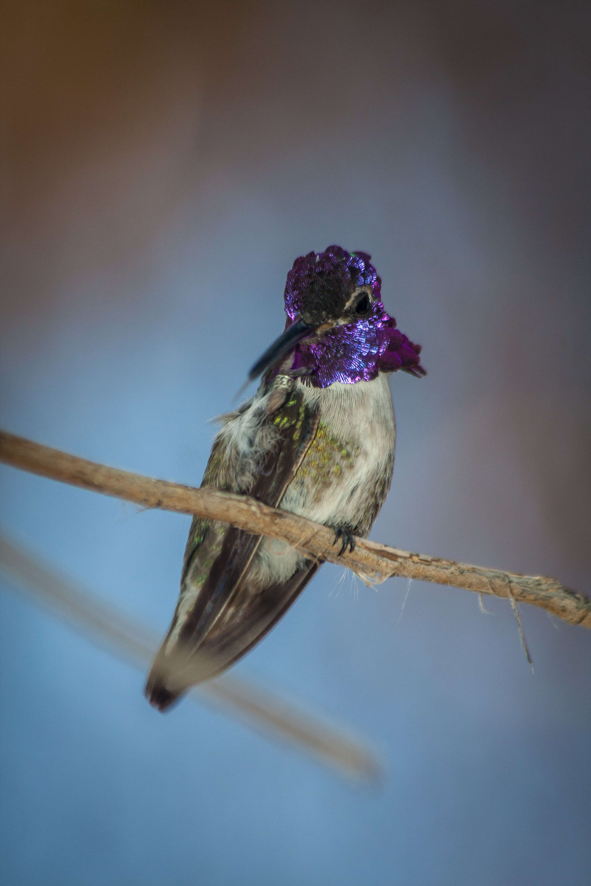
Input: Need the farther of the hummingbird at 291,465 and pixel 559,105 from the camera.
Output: Pixel 559,105
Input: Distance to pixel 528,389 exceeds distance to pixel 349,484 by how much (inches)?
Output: 1.6in
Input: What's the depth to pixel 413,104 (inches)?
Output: 6.2in
